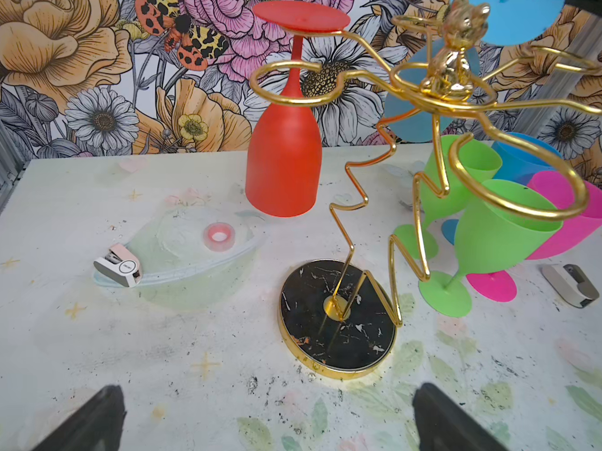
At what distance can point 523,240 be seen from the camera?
0.341m

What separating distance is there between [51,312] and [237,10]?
1.685 ft

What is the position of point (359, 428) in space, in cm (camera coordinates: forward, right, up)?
(33.0, 6.1, -20.4)

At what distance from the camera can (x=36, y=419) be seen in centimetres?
27.7

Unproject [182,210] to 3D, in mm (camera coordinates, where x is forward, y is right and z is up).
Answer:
(507, -208, 24)

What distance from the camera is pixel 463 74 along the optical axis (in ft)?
0.647

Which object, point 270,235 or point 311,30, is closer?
point 311,30

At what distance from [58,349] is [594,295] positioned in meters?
0.722

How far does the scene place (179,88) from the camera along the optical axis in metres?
0.558

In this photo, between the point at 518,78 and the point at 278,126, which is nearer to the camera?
the point at 278,126

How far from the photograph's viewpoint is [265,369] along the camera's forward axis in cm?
35.2

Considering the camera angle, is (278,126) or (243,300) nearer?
(278,126)

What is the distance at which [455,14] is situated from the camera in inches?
7.25

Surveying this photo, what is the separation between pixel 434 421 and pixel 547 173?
17.17 inches

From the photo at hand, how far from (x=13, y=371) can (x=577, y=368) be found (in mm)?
683

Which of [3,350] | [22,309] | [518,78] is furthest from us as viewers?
[518,78]

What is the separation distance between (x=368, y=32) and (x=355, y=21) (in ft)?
0.112

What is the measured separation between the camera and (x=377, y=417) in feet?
1.117

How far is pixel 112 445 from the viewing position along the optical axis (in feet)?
0.266

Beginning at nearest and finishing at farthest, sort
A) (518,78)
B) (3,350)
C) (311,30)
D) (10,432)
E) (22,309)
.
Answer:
(311,30) < (10,432) < (3,350) < (22,309) < (518,78)

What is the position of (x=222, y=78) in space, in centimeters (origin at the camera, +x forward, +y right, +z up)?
(57.0, -15.3, 26.3)

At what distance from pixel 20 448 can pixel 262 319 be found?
269mm

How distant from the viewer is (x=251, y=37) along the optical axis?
54.1 centimetres
